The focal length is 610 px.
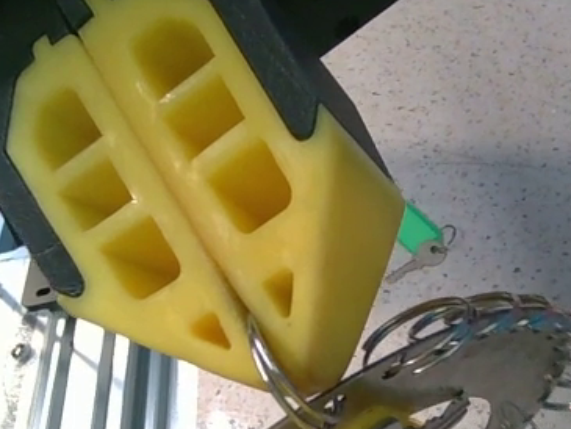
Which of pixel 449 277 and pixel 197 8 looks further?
pixel 449 277

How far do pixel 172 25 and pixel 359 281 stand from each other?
4.7cm

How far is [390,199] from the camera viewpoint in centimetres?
9.4

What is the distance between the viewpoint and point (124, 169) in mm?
95

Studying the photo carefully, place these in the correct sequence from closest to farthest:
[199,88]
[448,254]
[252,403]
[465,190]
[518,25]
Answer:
1. [199,88]
2. [252,403]
3. [448,254]
4. [465,190]
5. [518,25]

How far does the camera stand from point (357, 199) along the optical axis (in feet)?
0.287

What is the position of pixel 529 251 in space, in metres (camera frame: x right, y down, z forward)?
(0.140, 0.021, 0.342)

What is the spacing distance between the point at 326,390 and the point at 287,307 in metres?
0.018

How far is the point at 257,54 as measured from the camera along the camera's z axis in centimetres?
8.8

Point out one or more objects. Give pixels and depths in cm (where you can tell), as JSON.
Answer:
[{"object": "keyring", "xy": [521, 373]}, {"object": "green-headed key", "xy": [416, 229], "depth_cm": 36.9}]

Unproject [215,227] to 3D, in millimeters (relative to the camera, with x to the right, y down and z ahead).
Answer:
(-10, 2, 90)

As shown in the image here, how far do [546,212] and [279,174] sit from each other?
308 mm

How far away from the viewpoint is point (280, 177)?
0.091 metres

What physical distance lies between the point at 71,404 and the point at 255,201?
1.048 feet

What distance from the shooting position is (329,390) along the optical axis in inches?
3.84

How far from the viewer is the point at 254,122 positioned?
8.8cm

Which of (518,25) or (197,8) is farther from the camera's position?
(518,25)

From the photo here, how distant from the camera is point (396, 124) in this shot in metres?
0.436
